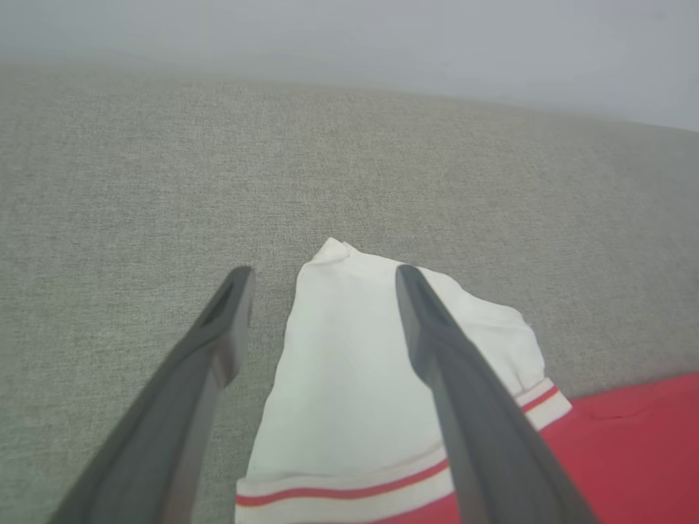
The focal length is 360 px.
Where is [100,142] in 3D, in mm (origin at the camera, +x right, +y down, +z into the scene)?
(-163, -79, 224)

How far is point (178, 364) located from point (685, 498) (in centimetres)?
28.6

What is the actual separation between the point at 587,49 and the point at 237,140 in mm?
500

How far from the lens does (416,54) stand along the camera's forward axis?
1.475ft

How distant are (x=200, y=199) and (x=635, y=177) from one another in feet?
1.340

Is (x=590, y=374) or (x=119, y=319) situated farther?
(x=590, y=374)

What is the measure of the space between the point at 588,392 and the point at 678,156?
36.0cm

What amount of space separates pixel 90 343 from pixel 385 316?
15.1 centimetres

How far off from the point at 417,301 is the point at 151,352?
14.3 cm

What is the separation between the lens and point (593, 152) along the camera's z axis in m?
0.363

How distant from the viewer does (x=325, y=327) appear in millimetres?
199

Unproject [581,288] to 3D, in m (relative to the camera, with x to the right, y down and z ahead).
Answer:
(0.167, 0.019, 0.262)

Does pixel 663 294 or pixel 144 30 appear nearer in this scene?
pixel 663 294

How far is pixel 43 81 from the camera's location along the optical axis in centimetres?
24.1

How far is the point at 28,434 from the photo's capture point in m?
0.144

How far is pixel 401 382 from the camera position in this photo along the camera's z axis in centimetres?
19.5

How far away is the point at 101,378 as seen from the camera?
0.160 m

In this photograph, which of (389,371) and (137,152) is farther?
(137,152)

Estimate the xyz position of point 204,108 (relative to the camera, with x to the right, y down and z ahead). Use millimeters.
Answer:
(-111, -117, 264)

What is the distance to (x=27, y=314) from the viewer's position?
16.4 centimetres

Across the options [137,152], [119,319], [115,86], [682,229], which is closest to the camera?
[119,319]

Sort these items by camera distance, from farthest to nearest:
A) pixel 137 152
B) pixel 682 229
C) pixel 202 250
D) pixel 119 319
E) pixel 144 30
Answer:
pixel 144 30 → pixel 682 229 → pixel 137 152 → pixel 202 250 → pixel 119 319

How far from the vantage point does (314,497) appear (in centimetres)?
16.0
